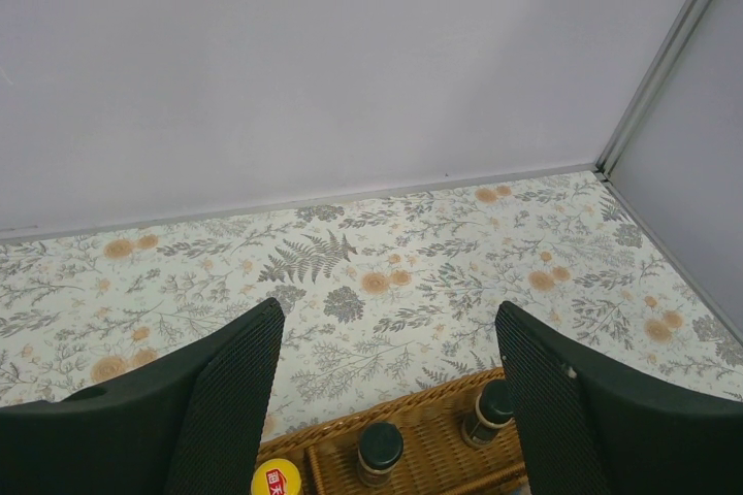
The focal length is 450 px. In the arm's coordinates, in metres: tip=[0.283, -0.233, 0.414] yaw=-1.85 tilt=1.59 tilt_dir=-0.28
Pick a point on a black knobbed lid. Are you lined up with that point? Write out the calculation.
Black knobbed lid: pixel (381, 442)
Where the gripper would land if it went straight down: below the picture
Offset right in the picture ≈ 0.019 m
Offset up in the picture ≈ 0.050 m
Picture right, in the arm's axes = (cos(yaw), sin(yaw)) = (cos(-1.85), sin(-1.85)) = (-0.276, -0.961)
Picture up, in the arm's axes = (-sin(yaw), cos(yaw)) = (0.961, -0.276)
Move = offset right * picture right + offset up * picture up = 0.019 * (-0.276, -0.961) + 0.050 * (0.961, -0.276) = (0.043, -0.032) m
Target = tip + move = (0.283, -0.233) + (0.043, -0.032) = (0.326, -0.265) m
Distance to move = sqrt(0.043^2 + (-0.032)^2) = 0.054 m
Lined up (within 0.02 m)? 0.054 >= 0.02, so no
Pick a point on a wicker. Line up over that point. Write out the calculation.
Wicker: pixel (448, 468)
Where the gripper would land if it went straight down: below the picture
Offset right in the picture ≈ 0.103 m
Offset up in the picture ≈ 0.058 m
Picture right, in the arm's axes = (cos(yaw), sin(yaw)) = (cos(-1.85), sin(-1.85)) = (-0.276, -0.961)
Picture up, in the arm's axes = (-sin(yaw), cos(yaw)) = (0.961, -0.276)
Move = offset right * picture right + offset up * picture up = 0.103 * (-0.276, -0.961) + 0.058 * (0.961, -0.276) = (0.027, -0.115) m
Target = tip + move = (0.283, -0.233) + (0.027, -0.115) = (0.310, -0.348) m
Distance to move = sqrt(0.027^2 + (-0.115)^2) = 0.118 m
Lined up before moving (within 0.02 m)? 0.118 >= 0.02, so no
